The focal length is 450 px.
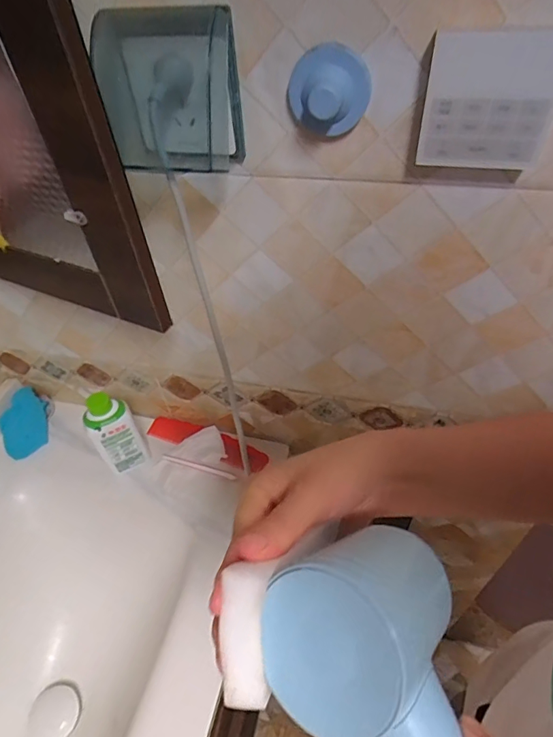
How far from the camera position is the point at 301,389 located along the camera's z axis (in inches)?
24.28

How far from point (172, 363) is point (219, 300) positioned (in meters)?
0.156

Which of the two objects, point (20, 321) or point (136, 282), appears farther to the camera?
point (20, 321)

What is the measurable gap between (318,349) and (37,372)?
49.2cm

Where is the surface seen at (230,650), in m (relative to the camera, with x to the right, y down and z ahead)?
(-0.020, 0.124, 0.198)

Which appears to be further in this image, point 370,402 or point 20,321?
point 20,321

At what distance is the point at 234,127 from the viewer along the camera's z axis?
0.380m

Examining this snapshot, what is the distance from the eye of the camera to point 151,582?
723mm

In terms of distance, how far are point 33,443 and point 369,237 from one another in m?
0.612

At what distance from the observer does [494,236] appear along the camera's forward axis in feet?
1.326

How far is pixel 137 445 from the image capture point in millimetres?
664

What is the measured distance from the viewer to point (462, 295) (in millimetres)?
449

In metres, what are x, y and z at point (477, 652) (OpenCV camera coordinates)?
(0.518, 0.730, 1.156)

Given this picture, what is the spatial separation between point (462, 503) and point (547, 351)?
241mm

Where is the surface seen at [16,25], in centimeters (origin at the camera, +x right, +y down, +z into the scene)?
(-16.2, -21.4, 28.0)

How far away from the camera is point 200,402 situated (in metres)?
0.698

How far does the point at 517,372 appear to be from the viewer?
498mm

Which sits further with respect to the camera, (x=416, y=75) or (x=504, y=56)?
(x=504, y=56)

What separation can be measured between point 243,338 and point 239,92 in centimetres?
27.7

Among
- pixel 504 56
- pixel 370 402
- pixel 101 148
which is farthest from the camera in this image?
pixel 370 402

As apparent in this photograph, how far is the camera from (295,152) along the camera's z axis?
393 mm

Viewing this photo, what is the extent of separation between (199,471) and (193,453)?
0.107 ft

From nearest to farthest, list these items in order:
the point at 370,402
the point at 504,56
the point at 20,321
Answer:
the point at 504,56
the point at 370,402
the point at 20,321
